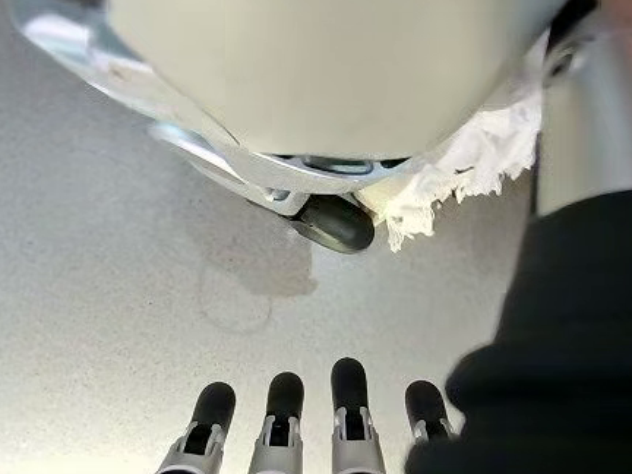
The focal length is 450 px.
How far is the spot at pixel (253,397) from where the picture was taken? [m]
0.547 metres.

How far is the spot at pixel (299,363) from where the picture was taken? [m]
0.552 metres.

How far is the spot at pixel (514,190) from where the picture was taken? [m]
0.563 metres.

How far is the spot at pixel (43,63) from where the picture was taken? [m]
0.580 metres.

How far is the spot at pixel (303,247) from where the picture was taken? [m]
0.565 metres.

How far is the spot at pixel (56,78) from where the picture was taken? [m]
0.579 metres.

